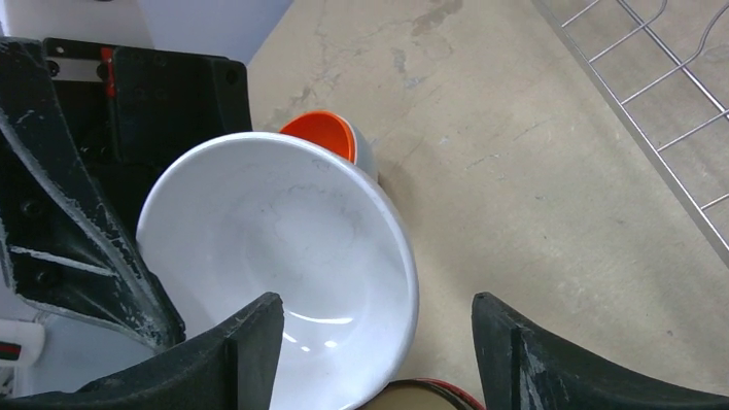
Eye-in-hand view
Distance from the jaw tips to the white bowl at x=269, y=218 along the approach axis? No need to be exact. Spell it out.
four centimetres
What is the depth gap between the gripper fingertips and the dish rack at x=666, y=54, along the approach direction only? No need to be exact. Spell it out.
twenty centimetres
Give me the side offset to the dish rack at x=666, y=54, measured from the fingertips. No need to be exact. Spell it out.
right: nineteen centimetres
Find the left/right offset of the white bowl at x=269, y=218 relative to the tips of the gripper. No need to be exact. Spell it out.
left: four centimetres
